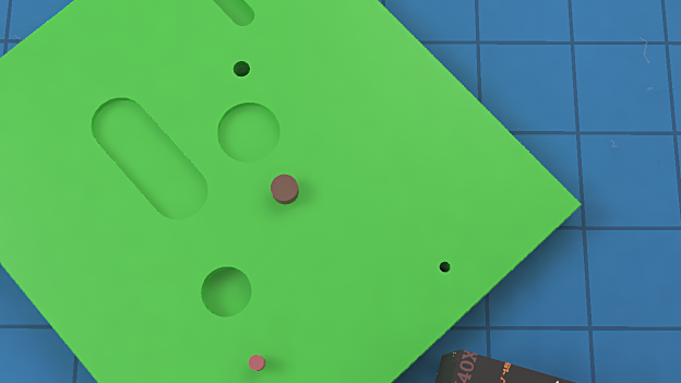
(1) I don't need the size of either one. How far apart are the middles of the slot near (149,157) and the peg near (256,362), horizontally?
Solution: Approx. 3.8 in.
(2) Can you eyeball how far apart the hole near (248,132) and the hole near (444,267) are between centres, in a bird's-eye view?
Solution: Approx. 3.9 in.
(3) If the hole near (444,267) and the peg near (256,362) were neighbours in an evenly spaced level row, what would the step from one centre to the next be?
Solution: Approx. 3.3 in.
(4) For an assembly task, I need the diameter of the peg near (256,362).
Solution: Approx. 0.2 in.
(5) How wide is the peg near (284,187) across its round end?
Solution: Approx. 0.4 in.
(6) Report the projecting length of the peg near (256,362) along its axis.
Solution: Approx. 0.3 in.
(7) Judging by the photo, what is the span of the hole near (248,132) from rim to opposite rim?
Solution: Approx. 1.0 in.
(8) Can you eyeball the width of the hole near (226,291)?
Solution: Approx. 0.8 in.
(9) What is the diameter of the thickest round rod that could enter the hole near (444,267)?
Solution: Approx. 0.2 in.
